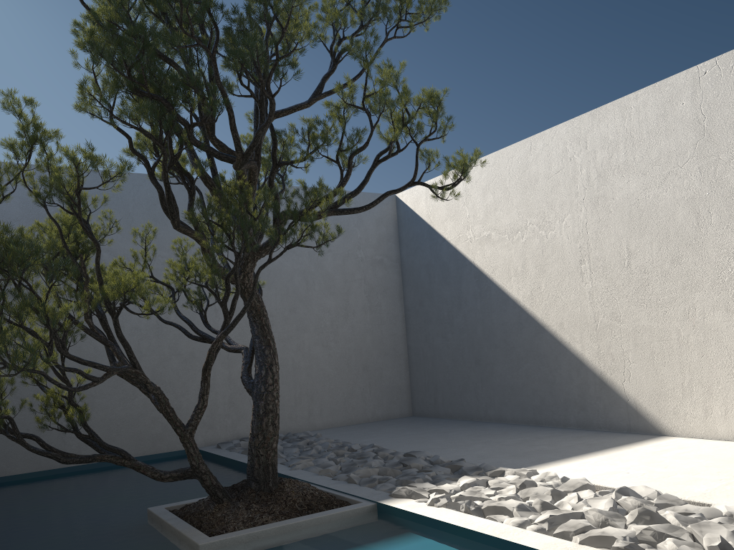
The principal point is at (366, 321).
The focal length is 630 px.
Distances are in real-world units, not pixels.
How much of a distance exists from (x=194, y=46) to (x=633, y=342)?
4135 millimetres

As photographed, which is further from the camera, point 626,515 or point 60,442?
point 60,442

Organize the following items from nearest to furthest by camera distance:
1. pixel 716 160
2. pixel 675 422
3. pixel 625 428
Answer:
pixel 716 160
pixel 675 422
pixel 625 428

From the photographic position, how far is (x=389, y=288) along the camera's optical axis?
305 inches

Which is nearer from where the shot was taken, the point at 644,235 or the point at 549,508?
the point at 549,508

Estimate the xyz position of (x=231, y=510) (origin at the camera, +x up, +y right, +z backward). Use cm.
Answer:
(-102, -73, -340)

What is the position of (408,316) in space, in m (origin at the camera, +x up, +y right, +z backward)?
(0.05, 0.51, -7.76)

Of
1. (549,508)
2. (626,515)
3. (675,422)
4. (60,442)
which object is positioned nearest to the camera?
(626,515)

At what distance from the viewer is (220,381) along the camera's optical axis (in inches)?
257

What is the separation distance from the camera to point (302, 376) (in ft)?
23.1

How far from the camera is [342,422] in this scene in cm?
725

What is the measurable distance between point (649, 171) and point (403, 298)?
3460mm

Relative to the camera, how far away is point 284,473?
4589 mm

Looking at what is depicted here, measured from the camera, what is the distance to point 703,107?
463 centimetres

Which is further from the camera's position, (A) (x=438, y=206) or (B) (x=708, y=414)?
(A) (x=438, y=206)

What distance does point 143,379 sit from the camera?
3025 mm

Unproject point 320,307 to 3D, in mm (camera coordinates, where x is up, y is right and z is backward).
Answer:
(152, -526, -7217)

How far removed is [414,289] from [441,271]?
21.4 inches

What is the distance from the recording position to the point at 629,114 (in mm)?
5135

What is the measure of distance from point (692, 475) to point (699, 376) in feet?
4.51

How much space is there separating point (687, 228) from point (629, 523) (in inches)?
112

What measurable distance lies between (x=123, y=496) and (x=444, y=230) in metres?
4.36

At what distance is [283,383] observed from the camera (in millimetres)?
6895
